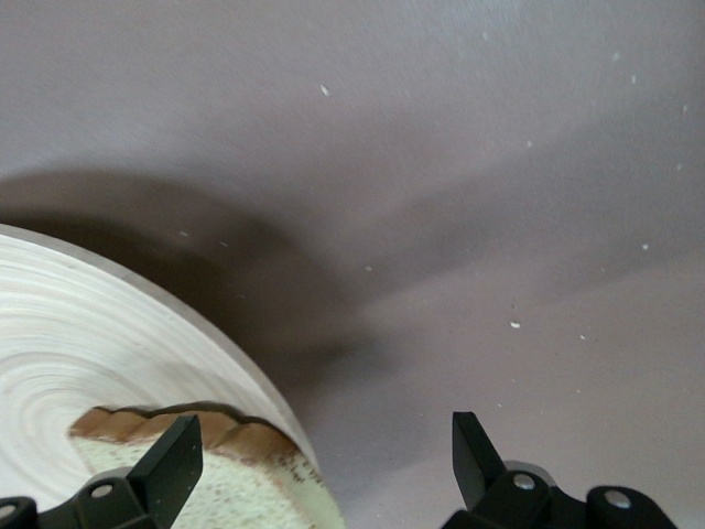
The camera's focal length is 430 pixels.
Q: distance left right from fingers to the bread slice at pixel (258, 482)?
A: Around 3.6 cm to the left.
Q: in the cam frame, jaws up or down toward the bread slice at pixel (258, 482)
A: Down from the camera's view.
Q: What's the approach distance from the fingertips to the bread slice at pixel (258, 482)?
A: About 3.7 cm.
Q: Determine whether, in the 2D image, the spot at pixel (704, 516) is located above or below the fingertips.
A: The spot at pixel (704, 516) appears below the fingertips in the 2D image.
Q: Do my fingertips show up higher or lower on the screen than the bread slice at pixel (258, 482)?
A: In the image, the fingertips appear higher than the bread slice at pixel (258, 482).
